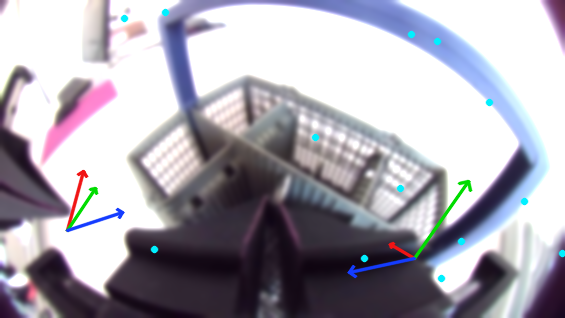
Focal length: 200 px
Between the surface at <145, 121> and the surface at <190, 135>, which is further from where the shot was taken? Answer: The surface at <145, 121>.
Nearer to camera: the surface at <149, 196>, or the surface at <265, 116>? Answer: The surface at <149, 196>.
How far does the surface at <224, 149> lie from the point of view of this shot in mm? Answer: Roughly 143 millimetres.
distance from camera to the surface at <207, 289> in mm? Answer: Roughly 30 millimetres.
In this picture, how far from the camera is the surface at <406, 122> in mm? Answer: Roughly 330 millimetres.
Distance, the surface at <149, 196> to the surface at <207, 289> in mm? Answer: Roughly 109 millimetres.
